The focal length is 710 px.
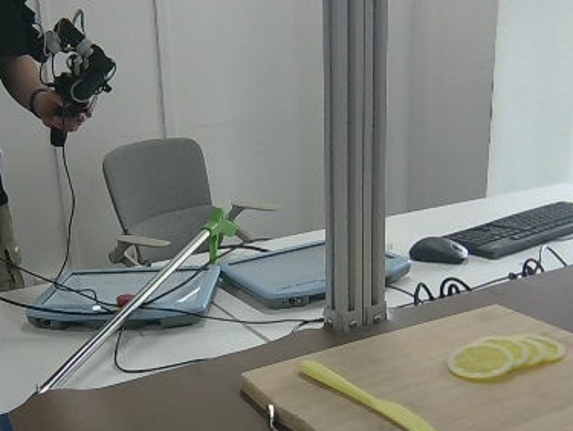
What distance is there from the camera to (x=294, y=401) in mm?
613

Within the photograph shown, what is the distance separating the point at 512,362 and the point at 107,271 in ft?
2.681

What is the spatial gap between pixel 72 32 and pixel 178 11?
1.458 metres

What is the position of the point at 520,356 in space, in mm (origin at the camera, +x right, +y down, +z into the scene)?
(215, 131, 671)

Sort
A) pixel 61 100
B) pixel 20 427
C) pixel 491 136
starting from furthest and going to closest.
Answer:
pixel 491 136 > pixel 61 100 > pixel 20 427

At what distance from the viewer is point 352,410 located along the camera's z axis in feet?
1.956

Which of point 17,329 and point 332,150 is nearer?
point 332,150

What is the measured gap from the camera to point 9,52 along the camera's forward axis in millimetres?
1123

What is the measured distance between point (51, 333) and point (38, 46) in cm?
47.7

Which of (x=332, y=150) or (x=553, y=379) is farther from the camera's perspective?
(x=332, y=150)

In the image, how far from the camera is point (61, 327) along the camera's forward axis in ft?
3.631

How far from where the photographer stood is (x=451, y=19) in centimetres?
271.9

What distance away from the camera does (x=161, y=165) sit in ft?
7.650

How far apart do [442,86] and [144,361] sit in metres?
2.080

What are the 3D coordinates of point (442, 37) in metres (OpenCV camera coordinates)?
(0.569, -0.653, 2.759)

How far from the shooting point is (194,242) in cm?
126.2

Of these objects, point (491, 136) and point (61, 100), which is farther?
point (491, 136)

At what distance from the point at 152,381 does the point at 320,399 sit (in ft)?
0.594

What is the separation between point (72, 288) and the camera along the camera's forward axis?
1204 millimetres

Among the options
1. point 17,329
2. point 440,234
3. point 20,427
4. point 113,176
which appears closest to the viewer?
point 20,427

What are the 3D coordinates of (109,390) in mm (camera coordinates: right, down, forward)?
(-173, 171, 673)

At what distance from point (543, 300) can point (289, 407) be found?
41.2 centimetres

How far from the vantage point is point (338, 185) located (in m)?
0.747
